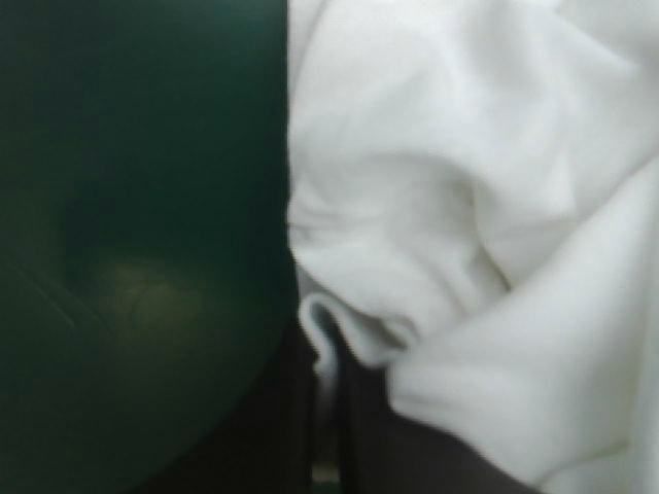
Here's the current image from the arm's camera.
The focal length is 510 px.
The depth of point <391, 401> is 0.082 m.
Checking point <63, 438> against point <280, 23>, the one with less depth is point <280, 23>.
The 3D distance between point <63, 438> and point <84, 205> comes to 0.060 m.
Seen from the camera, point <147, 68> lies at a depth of 0.096 m.
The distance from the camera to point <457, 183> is 0.093 m.
